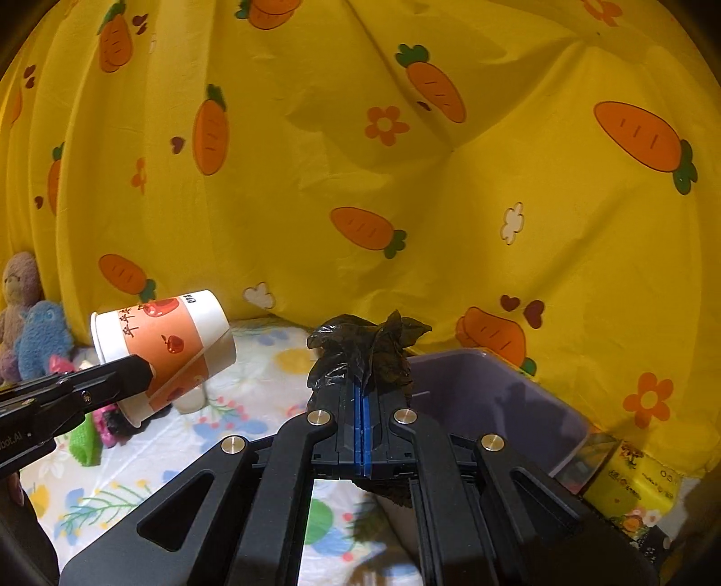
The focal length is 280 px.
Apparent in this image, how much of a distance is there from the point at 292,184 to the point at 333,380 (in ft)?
1.638

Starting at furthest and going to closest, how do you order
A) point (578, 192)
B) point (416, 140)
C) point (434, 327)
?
point (434, 327) > point (416, 140) > point (578, 192)

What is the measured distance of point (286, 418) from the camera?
0.339 meters

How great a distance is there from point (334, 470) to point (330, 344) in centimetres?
6.1

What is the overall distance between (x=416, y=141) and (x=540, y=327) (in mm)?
412

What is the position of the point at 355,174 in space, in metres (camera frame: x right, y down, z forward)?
(-0.006, -0.241, 0.521)

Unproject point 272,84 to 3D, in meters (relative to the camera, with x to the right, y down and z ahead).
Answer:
(-0.171, -0.421, 0.421)

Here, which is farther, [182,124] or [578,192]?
[182,124]

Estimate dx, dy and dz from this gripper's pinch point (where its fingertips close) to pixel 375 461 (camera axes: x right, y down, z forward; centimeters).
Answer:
(0.4, 0.9, -6.3)

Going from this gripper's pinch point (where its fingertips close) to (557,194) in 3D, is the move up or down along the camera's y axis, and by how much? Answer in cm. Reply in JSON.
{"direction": "up", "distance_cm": 18.2}

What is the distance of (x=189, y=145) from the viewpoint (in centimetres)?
34.6

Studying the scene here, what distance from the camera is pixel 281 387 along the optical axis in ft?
1.277

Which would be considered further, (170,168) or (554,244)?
(170,168)

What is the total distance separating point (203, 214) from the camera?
40.0 cm

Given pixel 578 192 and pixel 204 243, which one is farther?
pixel 204 243

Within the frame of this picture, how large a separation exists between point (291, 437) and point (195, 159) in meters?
0.460

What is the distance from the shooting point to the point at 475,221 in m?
0.480

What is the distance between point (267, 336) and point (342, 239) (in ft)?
0.811

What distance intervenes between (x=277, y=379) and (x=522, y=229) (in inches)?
17.68

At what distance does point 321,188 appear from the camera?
0.526m

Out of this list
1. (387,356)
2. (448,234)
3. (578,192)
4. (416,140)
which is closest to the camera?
(387,356)

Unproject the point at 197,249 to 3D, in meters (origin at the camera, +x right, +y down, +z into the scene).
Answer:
(-0.284, -0.082, 0.429)

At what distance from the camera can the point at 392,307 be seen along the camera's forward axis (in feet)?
2.069

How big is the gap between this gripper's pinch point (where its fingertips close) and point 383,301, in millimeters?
500

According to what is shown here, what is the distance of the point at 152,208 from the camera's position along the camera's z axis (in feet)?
1.364

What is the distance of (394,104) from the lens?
1.388 ft

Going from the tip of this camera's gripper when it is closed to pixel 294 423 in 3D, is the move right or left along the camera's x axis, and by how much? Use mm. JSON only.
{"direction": "left", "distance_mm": 20}
